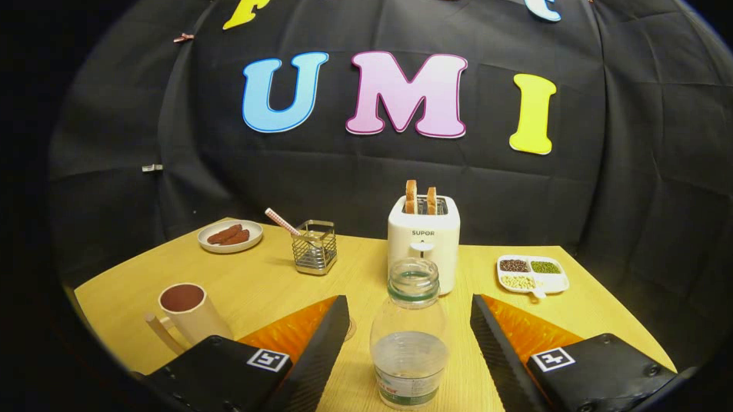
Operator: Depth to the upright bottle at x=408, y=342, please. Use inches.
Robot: ~5.5 inches
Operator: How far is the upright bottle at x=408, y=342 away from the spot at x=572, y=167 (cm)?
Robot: ~83.5 centimetres
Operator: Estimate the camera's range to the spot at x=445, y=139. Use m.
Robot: ~0.664 metres
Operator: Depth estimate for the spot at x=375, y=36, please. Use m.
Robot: ~0.634 metres
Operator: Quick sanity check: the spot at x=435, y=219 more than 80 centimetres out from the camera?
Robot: no
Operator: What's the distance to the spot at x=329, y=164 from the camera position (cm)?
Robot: ~74.7 centimetres
